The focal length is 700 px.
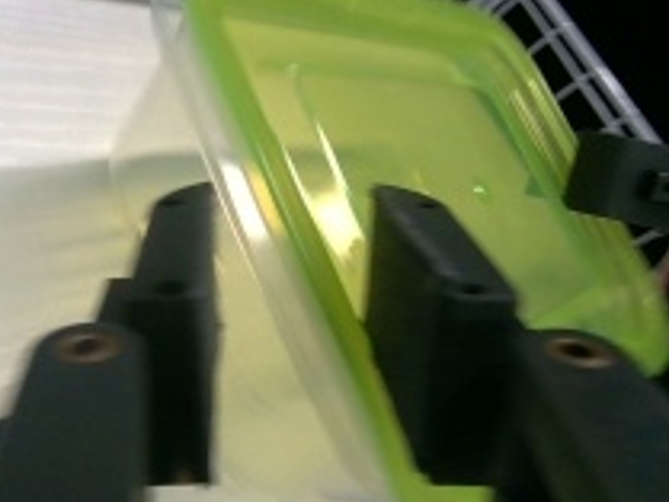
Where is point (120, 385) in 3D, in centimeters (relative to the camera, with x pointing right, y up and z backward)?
(-2.1, -1.3, -6.5)

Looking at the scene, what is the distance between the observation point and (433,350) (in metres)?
0.082

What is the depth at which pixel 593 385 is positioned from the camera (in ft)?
0.239

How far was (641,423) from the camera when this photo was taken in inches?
2.63

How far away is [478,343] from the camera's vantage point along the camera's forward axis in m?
0.082

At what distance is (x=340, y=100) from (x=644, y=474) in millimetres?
165

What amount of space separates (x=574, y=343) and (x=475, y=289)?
0.012 metres

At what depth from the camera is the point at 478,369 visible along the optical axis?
0.273ft

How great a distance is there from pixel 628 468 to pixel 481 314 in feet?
0.080

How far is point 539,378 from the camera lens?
73mm

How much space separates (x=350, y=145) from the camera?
206mm

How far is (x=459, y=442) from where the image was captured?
0.087 m

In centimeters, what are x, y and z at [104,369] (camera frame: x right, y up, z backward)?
(-2.3, -1.2, -6.8)

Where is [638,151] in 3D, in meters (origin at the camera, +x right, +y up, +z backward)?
(0.093, 0.031, -0.229)

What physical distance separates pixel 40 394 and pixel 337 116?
0.512 ft

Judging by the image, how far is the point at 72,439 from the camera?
0.058 metres
